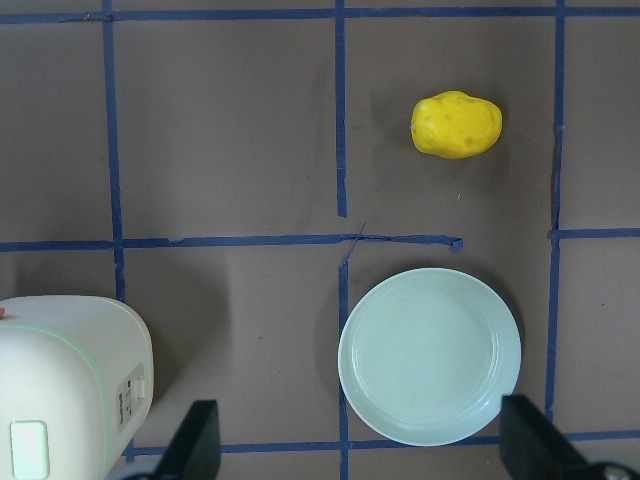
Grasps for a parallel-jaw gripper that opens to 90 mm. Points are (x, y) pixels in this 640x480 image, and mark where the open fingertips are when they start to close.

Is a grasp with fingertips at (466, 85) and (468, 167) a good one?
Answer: Yes

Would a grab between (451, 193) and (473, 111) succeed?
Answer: No

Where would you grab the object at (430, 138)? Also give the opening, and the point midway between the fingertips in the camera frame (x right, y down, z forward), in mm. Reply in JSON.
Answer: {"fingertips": [[452, 169], [454, 82]], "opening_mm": 89, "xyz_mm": [133, -115, 482]}

